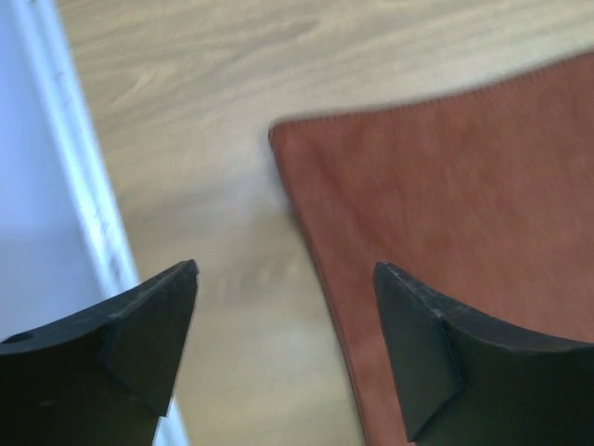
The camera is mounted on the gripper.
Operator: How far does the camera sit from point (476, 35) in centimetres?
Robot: 26.1 cm.
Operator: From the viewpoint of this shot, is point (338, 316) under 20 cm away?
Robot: No.
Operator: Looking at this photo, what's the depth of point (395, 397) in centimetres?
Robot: 29.0 cm.
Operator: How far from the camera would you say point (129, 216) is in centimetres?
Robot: 27.9 cm.
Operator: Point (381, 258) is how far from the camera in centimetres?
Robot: 27.8 cm.
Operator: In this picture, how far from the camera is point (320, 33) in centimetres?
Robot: 26.3 cm.
